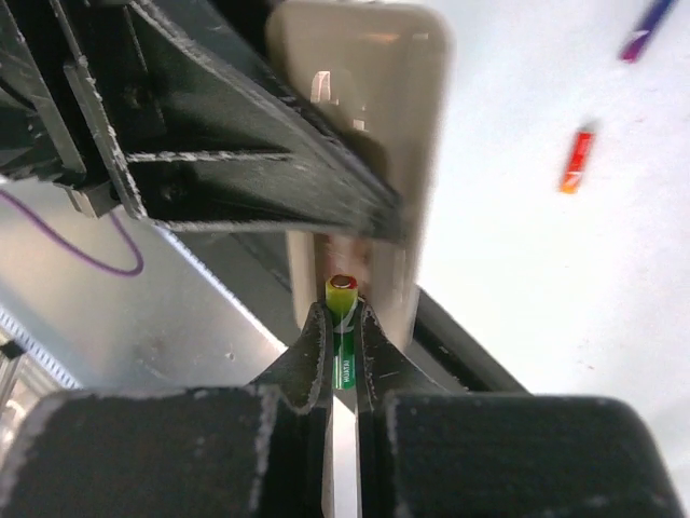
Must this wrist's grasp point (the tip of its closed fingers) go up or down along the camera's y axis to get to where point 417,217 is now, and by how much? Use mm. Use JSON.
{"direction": "up", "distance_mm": 30}

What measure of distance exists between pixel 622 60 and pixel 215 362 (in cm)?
48.5

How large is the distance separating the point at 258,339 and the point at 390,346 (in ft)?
1.289

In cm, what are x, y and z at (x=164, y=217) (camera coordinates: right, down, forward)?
(-5.8, -1.4, 13.2)

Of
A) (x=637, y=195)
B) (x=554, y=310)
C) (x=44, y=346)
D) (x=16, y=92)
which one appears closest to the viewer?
(x=16, y=92)

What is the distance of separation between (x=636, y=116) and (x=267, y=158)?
0.278 meters

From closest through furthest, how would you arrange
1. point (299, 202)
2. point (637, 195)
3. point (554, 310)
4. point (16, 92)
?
point (299, 202) < point (16, 92) < point (637, 195) < point (554, 310)

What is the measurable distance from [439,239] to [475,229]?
0.104 ft

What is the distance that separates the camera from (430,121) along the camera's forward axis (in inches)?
4.27

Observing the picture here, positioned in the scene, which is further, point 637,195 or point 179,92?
point 637,195

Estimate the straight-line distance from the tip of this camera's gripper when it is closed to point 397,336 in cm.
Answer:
2.5

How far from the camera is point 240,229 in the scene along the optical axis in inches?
5.09

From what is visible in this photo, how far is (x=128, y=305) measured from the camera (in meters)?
0.534

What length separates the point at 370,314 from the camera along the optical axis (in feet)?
0.418

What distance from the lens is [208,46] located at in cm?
10.0

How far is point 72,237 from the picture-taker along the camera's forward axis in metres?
0.525

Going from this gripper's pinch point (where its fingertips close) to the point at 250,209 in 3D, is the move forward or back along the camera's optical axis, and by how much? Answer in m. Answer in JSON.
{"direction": "back", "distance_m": 0.019}

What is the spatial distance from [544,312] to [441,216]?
0.383 ft

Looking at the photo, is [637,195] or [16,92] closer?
[16,92]

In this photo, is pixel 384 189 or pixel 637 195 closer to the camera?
pixel 384 189

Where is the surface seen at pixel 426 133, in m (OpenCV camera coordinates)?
(0.020, -0.034, 0.110)

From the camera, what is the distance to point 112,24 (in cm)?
10.7

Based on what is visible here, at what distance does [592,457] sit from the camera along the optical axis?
0.100 feet

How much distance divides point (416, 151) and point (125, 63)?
3.23 inches

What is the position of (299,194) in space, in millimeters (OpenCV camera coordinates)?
(-14, -19, 120)

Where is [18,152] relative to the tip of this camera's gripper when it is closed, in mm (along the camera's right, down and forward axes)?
(-160, -70, 54)

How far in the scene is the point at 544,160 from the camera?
12.13 inches
